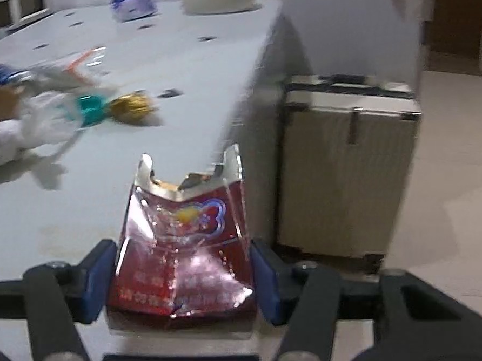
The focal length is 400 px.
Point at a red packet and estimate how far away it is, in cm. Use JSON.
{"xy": [185, 250], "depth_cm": 13.3}
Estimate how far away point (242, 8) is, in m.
0.896
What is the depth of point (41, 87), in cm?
49.0
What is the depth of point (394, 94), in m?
0.937
